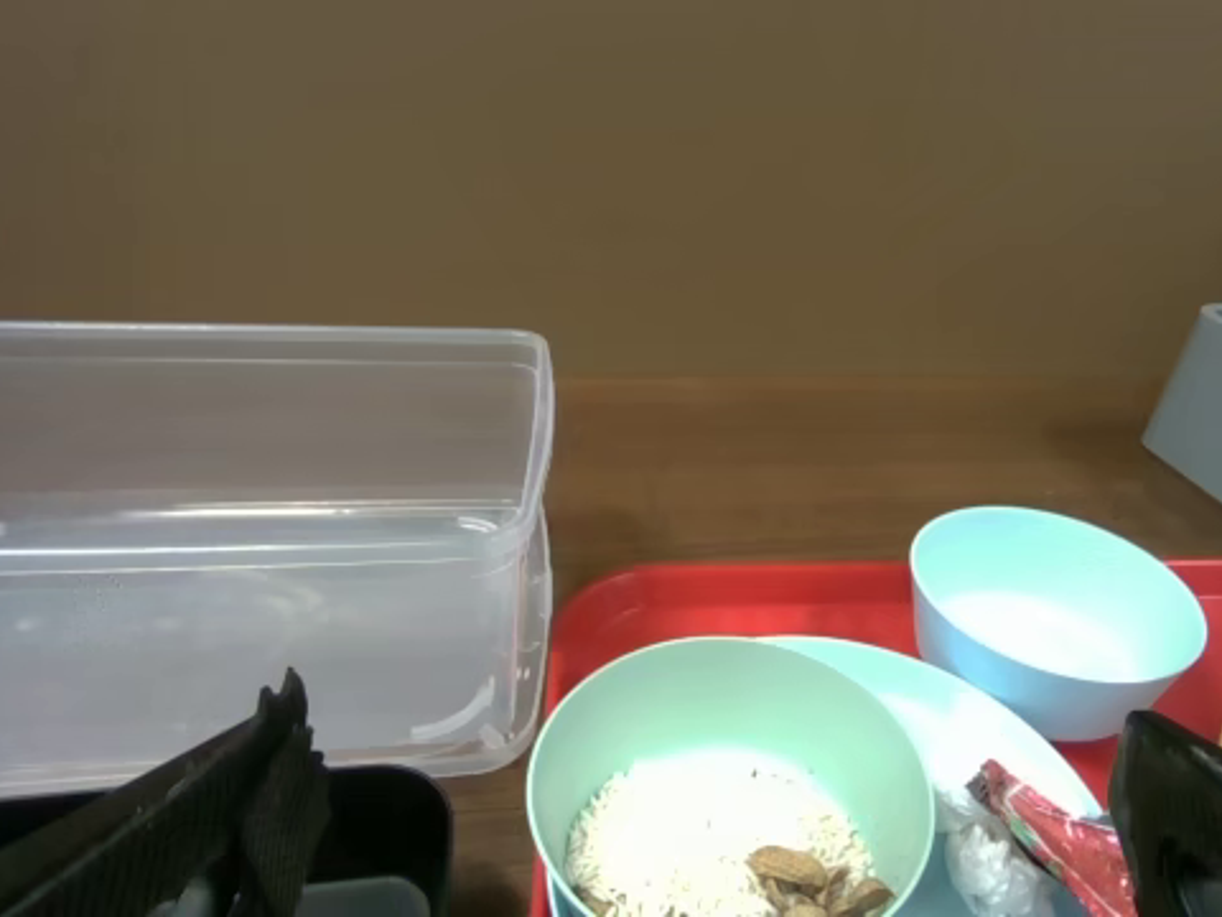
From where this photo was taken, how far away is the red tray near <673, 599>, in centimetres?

38.5 centimetres

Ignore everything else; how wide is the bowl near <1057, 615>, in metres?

0.116 metres

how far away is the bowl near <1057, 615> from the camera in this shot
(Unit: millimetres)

395 millimetres

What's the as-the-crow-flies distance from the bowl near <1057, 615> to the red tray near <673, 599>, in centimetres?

18.4 centimetres

